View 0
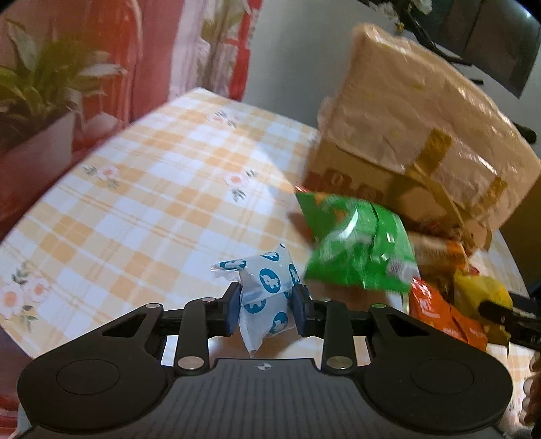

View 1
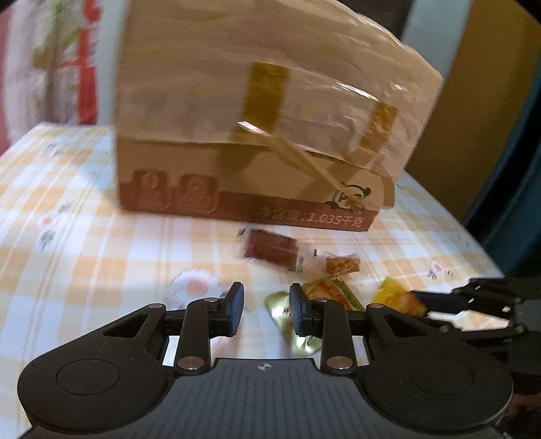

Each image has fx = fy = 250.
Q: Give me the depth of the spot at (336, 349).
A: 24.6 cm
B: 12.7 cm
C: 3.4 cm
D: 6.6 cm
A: D
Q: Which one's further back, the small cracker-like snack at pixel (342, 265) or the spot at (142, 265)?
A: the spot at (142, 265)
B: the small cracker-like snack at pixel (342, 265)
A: B
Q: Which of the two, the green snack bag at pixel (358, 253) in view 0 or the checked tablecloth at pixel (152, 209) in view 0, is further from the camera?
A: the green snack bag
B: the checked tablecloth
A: B
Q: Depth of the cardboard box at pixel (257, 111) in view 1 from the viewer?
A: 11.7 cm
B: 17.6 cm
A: B
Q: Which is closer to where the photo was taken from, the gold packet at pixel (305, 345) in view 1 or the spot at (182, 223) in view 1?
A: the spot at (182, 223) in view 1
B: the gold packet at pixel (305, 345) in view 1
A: B
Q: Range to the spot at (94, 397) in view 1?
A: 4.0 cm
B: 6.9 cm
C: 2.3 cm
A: A
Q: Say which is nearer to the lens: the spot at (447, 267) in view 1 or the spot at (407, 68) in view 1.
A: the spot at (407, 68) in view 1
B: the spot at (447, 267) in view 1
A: A
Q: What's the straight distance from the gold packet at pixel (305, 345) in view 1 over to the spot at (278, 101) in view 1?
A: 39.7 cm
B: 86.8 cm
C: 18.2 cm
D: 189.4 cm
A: C
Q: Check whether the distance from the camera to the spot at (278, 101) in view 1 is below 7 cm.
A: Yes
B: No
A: B
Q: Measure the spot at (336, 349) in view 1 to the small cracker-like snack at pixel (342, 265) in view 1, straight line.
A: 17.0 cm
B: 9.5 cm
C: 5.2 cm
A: A
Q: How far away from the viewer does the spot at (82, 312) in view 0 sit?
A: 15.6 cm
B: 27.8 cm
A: A
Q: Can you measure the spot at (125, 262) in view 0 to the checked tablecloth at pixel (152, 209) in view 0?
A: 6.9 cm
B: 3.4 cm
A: A
